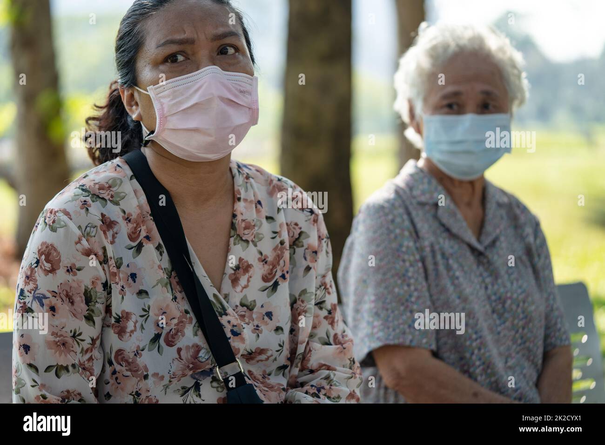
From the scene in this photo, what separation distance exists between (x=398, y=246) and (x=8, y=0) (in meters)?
5.92

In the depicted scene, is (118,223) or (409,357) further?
(409,357)

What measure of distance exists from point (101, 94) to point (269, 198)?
0.85m

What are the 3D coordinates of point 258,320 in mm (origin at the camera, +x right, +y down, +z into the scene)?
(-148, 334, 2230)

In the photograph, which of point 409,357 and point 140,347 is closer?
point 140,347

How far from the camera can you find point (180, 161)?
2.25 meters

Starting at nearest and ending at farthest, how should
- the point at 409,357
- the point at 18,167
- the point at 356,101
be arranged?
the point at 409,357 → the point at 356,101 → the point at 18,167

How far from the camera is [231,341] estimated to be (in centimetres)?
213

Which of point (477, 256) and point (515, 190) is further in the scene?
point (515, 190)

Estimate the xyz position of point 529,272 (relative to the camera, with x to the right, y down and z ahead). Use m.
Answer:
(1.03, 0.23, 3.00)

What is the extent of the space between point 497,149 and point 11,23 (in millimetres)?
5959

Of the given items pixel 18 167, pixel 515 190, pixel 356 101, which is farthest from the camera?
pixel 515 190

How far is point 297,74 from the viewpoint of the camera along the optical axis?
15.5ft

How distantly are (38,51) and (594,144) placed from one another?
795 cm

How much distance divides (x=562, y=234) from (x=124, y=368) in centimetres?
877

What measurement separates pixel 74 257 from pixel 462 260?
64.9 inches

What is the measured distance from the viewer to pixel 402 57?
329 centimetres

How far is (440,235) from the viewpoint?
2.88 m

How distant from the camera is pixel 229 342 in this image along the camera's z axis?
6.95 ft

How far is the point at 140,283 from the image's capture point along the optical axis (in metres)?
2.07

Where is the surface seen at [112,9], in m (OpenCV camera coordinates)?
(-2.25, -2.53, 7.78)

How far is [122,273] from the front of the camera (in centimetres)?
205

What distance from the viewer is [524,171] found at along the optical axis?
1076 centimetres
